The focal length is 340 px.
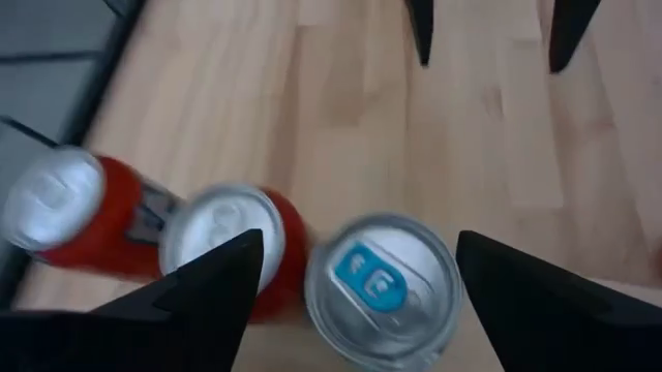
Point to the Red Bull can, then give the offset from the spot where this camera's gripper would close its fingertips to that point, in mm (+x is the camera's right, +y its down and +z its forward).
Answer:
(383,284), offset (7, 13, 3)

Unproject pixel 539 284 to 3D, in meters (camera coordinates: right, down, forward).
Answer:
(0.044, 0.020, 0.071)

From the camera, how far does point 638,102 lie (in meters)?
0.302

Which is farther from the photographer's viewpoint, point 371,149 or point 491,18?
point 491,18

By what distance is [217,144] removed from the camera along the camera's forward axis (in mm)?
374

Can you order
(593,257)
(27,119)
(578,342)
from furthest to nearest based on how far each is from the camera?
(27,119) → (593,257) → (578,342)

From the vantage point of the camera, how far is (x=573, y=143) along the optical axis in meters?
0.299

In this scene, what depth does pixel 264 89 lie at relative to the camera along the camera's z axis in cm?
39.3

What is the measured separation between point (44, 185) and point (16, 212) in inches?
0.71

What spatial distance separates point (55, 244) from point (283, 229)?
0.117 meters

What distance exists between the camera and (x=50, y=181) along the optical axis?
6.84 inches

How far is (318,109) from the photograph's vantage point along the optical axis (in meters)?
0.367

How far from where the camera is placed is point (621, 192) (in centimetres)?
27.6

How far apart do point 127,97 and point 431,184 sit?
396 mm

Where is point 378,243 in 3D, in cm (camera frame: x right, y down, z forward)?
(1.6, 1.9, 11.9)

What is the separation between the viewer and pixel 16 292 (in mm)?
343

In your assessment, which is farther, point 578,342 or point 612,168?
point 612,168

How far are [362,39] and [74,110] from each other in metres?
0.370
